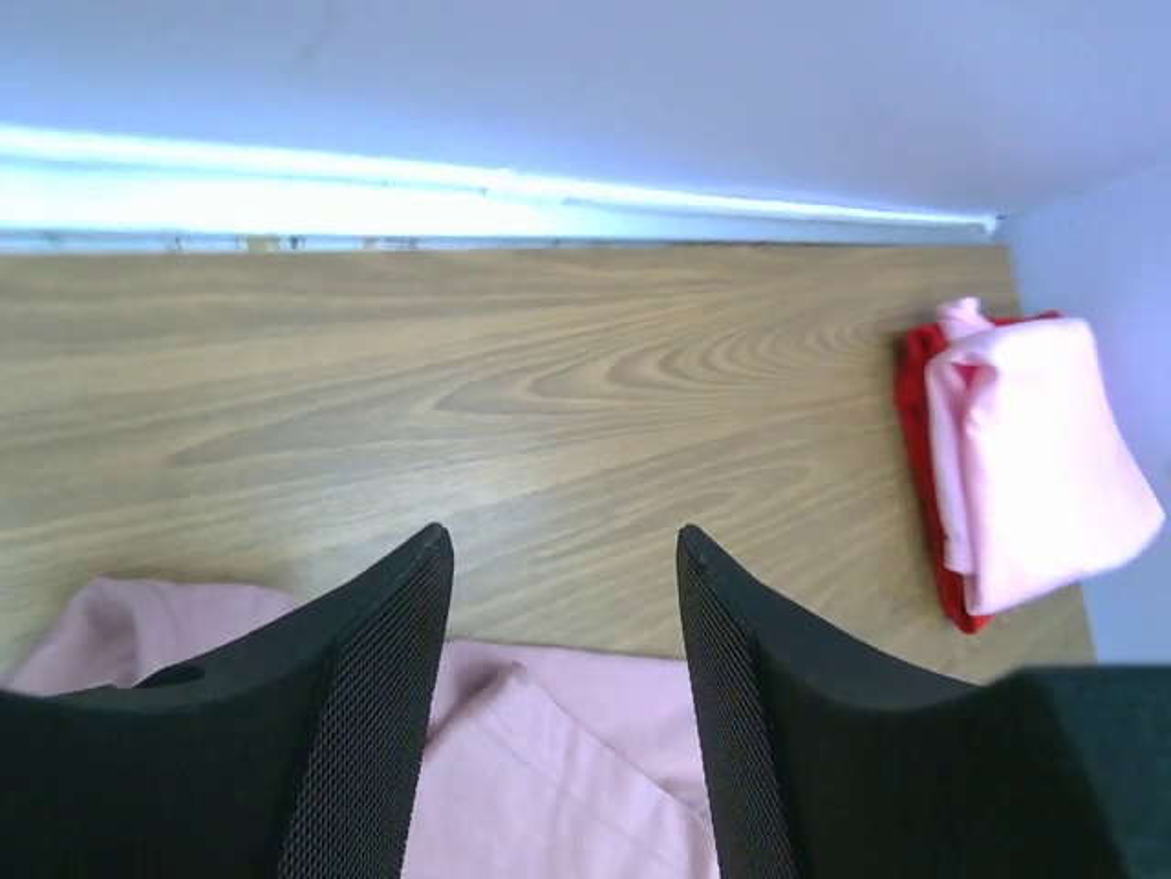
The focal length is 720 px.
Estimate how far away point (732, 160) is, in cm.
38.4
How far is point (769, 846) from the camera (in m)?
0.073
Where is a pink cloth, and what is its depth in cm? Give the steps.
Pixel: (1047, 502)
Edge pixels: (962, 300), (1070, 580)
Size in pixels = √((1070 − 962)² + (580 − 300)²) = 300 px
Actual size ≈ 21.4 cm
Depth = focal length × actual size / size in pixels = 720 × 21.4 / 300 = 51.4 cm
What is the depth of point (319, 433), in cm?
26.7
